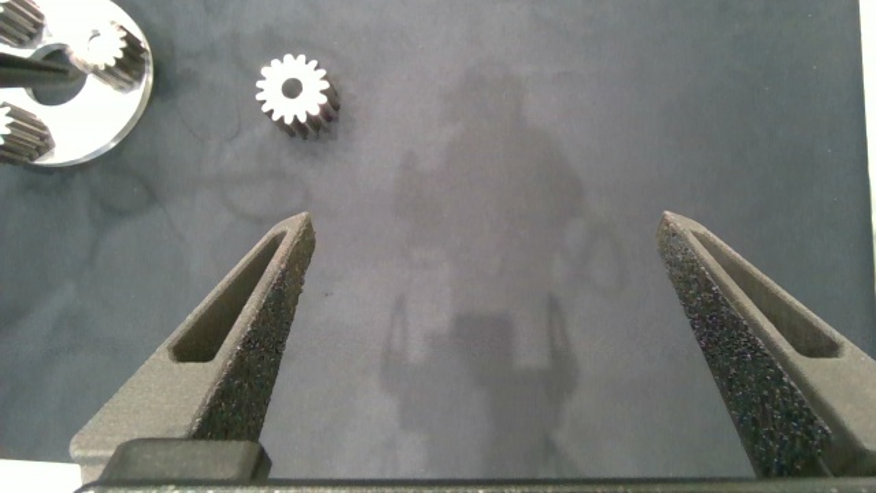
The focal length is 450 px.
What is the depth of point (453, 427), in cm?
29.9
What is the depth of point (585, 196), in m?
0.315
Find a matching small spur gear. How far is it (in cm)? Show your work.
Position in the image: (107, 54)
Edge pixels: (97, 77), (124, 28)
Span in pixels = √((124 − 97)² + (77 − 28)²) = 56 px
True span ≈ 3.9 cm
Distance = focal length × true span / span in pixels = 450 × 3.9 / 56 = 31.3 cm
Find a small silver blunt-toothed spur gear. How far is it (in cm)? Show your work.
Position in the image: (296, 96)
Edge pixels: (271, 118), (325, 71)
Span in pixels = √((325 − 271)² + (118 − 71)²) = 72 px
True span ≈ 4.8 cm
Distance = focal length × true span / span in pixels = 450 × 4.8 / 72 = 30.0 cm
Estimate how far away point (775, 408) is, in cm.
7.7
